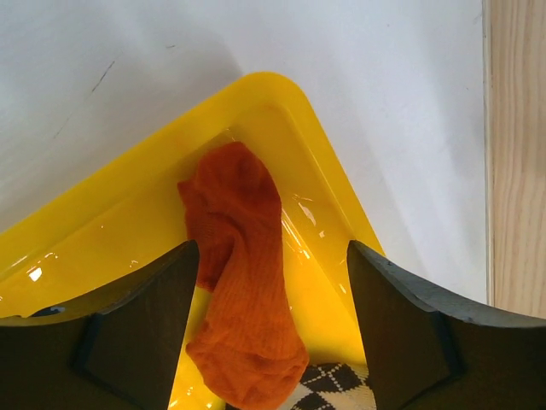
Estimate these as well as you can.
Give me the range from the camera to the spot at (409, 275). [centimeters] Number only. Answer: 10.2
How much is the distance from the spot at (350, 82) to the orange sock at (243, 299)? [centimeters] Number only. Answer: 14.6
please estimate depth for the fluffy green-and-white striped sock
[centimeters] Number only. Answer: Not visible.
